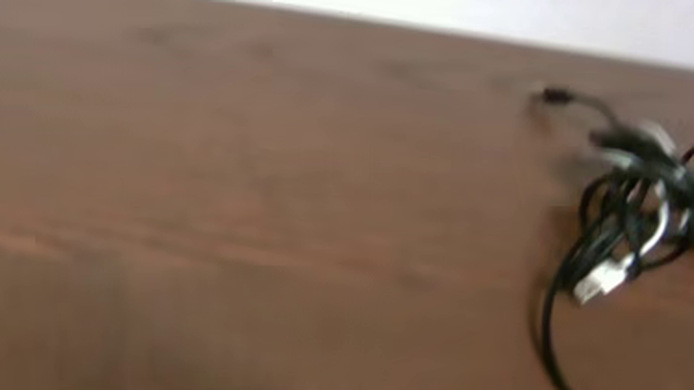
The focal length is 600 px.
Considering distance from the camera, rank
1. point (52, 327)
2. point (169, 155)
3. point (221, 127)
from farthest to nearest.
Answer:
point (221, 127) → point (169, 155) → point (52, 327)

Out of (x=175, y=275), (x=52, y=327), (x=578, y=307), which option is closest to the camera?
(x=52, y=327)

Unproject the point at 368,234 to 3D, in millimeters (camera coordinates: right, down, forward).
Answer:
(11, 23, 341)

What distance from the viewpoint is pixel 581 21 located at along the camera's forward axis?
24.95 inches

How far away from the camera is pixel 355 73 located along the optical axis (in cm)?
49.9

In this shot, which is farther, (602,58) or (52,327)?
(602,58)

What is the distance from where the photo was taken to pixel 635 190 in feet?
1.191

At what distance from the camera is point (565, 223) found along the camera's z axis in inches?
15.56

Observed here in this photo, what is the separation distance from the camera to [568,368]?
11.68 inches

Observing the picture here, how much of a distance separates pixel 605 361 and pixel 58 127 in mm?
330

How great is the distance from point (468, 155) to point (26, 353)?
312mm

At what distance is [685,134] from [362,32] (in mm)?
288

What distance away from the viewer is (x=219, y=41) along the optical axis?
0.490 metres

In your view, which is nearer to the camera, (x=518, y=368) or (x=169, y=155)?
(x=518, y=368)

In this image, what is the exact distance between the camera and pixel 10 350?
22.8 cm

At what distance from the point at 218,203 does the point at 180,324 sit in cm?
8.9

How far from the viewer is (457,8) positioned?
23.88 inches

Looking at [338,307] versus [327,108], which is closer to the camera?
[338,307]

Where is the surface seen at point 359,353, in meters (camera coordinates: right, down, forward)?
(0.005, 0.072, 0.272)

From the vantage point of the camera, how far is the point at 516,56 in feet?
1.973

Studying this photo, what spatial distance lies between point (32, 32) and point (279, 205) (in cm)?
25.3

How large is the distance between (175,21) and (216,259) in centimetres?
28.3

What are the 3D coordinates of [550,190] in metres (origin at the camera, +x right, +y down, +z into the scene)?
(0.134, -0.002, 0.422)
